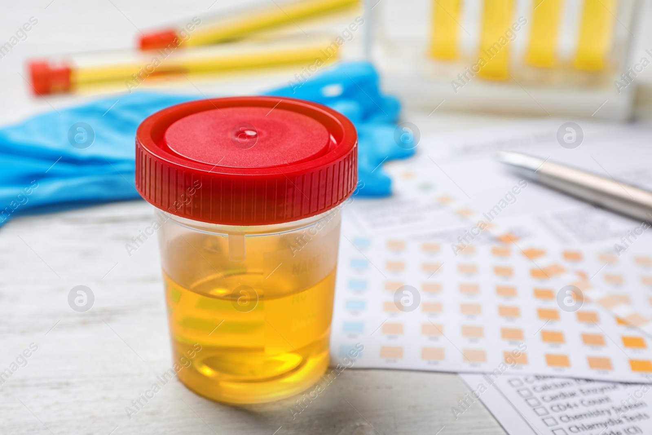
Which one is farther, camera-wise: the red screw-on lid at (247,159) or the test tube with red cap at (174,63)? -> the test tube with red cap
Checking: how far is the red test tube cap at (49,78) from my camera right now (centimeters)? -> 40.4 centimeters
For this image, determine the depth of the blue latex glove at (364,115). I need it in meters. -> 0.390 meters
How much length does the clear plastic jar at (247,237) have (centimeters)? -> 7.7 centimeters
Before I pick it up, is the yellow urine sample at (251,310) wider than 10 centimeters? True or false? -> false
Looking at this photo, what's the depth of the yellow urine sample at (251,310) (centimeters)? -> 24.8 centimeters
